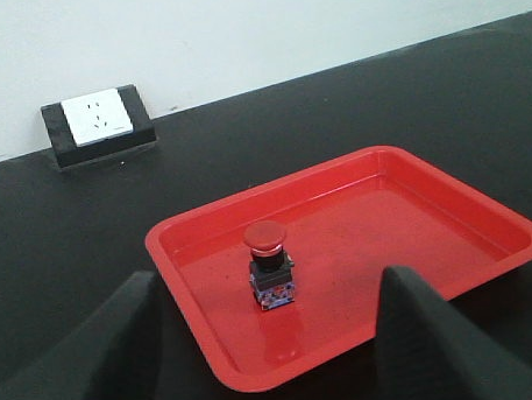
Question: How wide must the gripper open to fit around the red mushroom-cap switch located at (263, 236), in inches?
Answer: It's about 1.4 inches across.

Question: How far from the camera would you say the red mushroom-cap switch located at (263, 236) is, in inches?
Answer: About 19.8 inches from the camera.

